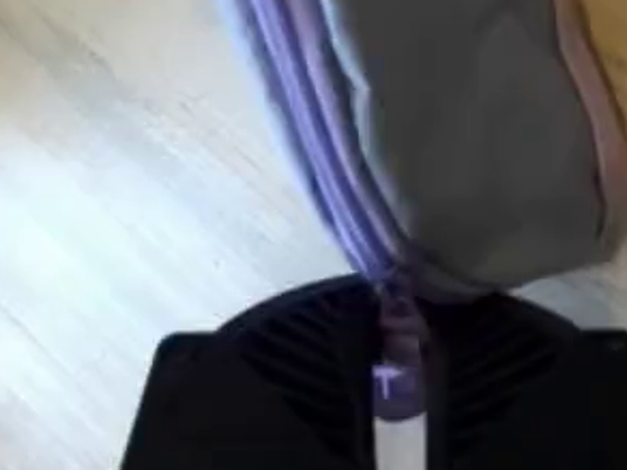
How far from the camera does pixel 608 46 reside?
0.231m

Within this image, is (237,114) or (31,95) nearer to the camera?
(237,114)

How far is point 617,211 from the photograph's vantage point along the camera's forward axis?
0.232 m

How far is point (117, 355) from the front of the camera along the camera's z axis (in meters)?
0.317

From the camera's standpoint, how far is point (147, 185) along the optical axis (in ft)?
1.003

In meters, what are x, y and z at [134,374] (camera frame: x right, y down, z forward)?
(-0.069, 0.054, 0.314)

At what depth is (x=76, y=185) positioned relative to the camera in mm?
320

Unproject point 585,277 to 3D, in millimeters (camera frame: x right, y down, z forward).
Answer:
(85, 13, 238)

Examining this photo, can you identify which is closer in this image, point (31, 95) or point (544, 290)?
point (544, 290)

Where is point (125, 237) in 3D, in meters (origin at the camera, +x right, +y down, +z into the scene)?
(-0.071, 0.001, 0.311)

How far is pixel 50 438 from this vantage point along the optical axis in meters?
0.334

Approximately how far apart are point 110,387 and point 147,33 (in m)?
0.138

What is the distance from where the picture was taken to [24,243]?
1.092 ft

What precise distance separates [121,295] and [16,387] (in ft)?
0.223

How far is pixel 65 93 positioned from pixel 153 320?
96 mm

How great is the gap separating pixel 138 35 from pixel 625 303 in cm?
20.0

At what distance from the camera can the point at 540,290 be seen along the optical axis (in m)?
0.245

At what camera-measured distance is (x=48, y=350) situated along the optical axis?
0.331 metres

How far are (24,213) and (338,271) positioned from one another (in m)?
0.139

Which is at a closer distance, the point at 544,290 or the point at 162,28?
the point at 544,290

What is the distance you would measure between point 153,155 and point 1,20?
0.090 metres

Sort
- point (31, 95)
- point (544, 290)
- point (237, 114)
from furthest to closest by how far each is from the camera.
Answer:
1. point (31, 95)
2. point (237, 114)
3. point (544, 290)

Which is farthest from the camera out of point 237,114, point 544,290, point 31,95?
point 31,95
